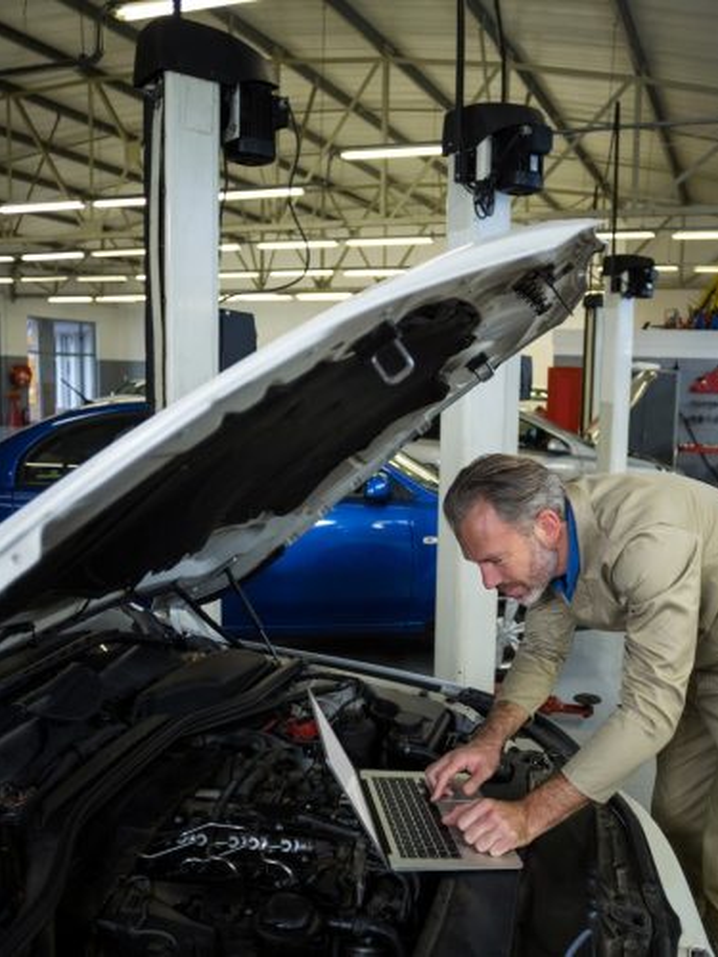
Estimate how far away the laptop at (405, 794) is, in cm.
130.2
